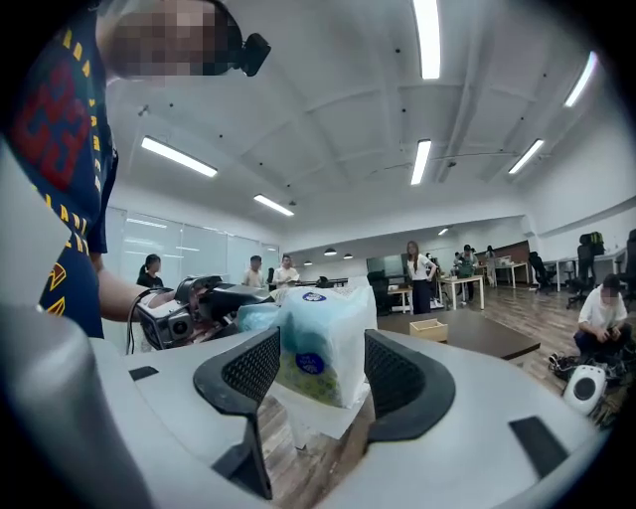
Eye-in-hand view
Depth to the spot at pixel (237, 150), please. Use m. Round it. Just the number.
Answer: 2.4
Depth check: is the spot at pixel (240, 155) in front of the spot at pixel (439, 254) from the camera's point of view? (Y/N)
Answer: Y
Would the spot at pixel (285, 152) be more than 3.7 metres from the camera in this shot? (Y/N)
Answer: N
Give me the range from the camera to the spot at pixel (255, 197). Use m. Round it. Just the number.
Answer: 2.8
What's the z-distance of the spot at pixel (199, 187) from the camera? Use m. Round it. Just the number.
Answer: 2.7
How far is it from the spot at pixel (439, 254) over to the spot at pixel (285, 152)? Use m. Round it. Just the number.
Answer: 6.5
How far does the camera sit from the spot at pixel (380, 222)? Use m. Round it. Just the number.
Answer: 3.9
